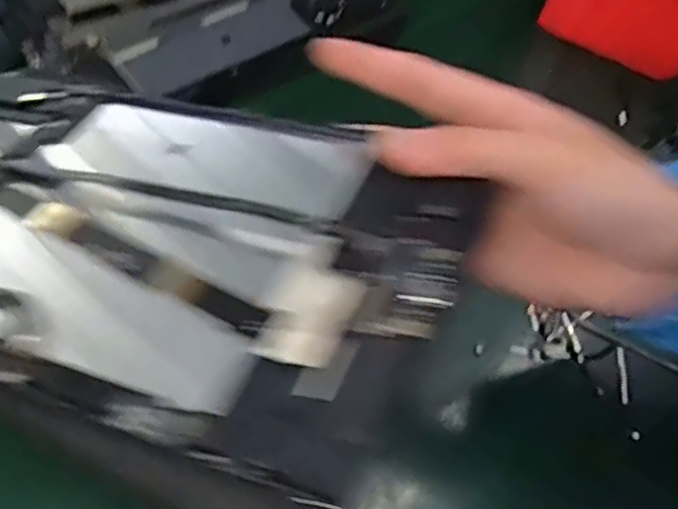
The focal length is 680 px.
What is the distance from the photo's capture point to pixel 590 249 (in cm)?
24.9

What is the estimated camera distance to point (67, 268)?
0.230m

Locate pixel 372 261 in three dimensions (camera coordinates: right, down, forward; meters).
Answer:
(0.010, 0.003, 0.221)

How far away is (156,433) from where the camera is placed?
0.180 meters

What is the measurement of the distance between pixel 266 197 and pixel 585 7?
0.334m

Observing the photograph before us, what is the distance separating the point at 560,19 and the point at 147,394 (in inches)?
17.12

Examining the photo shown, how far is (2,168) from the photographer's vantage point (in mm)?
272

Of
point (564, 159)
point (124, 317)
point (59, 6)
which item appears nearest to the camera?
point (124, 317)

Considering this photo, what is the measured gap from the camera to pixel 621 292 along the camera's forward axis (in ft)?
0.836

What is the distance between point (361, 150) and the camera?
0.264 meters

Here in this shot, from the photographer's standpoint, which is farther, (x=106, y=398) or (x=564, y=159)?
(x=564, y=159)

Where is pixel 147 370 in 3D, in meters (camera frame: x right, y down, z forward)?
(-0.058, 0.035, 0.195)

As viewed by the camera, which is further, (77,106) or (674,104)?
(674,104)

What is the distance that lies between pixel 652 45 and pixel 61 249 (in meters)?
0.418

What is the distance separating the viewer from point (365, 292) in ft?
0.698

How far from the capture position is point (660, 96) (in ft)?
1.645

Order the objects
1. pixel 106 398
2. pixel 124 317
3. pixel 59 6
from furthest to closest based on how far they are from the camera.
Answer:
1. pixel 59 6
2. pixel 124 317
3. pixel 106 398

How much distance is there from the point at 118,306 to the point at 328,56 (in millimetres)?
134

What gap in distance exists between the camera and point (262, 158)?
275mm

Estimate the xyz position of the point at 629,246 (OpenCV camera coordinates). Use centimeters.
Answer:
(9.8, -0.2, 24.4)

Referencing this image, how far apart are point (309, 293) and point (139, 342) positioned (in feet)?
0.184

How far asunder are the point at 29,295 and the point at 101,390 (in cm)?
5.4

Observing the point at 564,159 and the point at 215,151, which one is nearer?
the point at 564,159
